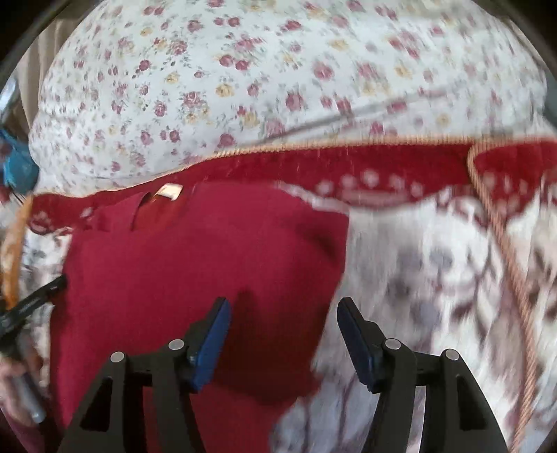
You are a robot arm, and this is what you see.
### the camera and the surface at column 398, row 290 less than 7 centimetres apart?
nope

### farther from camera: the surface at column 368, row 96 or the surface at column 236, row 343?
surface at column 368, row 96

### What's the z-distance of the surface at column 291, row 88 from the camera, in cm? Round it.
23

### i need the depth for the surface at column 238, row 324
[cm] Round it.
13

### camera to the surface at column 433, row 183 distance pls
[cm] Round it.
20

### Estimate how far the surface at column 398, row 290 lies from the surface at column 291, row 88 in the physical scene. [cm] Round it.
27

